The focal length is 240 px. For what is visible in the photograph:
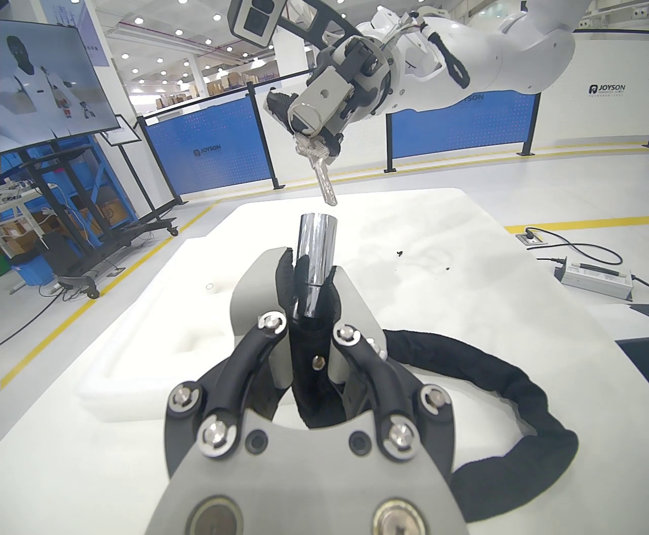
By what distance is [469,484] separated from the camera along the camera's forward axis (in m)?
0.137

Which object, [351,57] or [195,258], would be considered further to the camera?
[195,258]

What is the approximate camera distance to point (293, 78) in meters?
2.609

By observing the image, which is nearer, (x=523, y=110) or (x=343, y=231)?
(x=343, y=231)

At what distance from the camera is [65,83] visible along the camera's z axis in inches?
64.56

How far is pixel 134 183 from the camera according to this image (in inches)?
110.32

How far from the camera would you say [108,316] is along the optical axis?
1.420 metres

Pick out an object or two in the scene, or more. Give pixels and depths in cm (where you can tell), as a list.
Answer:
- black fabric-covered chain [507, 385]
- chrome lock cylinder [315, 253]: 11.7 cm
- silver key [323, 178]: 15.1 cm

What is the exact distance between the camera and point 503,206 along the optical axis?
5.666 feet

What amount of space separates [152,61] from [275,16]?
5.418 metres

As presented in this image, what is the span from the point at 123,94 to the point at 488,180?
161.08 inches

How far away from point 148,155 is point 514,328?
4027mm

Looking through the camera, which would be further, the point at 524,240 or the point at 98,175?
the point at 98,175

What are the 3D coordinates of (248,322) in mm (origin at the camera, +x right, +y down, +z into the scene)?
(-24, 19, 92)

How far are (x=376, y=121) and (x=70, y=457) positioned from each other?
10.576 ft

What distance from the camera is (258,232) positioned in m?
0.528

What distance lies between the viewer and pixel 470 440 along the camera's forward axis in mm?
167

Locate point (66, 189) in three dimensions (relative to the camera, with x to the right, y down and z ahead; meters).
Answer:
(-2.136, -0.727, 1.983)
